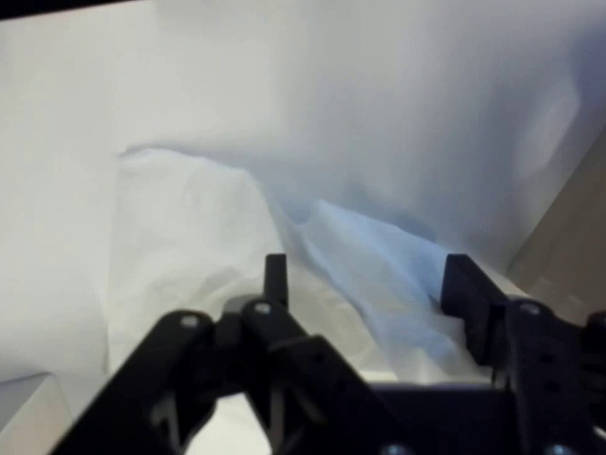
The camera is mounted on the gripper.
How far is the white napkin at (187, 209) located from the surface at (142, 234) in cm?
2.2 cm.
I want to know how far the white napkin at (187, 209) is from the camera. (in cm)
18.5 cm.
Which one is closer up, the surface at (300, 332) or the surface at (477, 141)?
The surface at (300, 332).
I need to know: is the surface at (387, 151) over 30 cm from the camera?
No.
Straight-line distance, the surface at (63, 122) to the surface at (300, 332) in cm?
13.3 cm.
How far is the surface at (477, 141) from the surface at (588, 203) in cm?
5.1 cm.
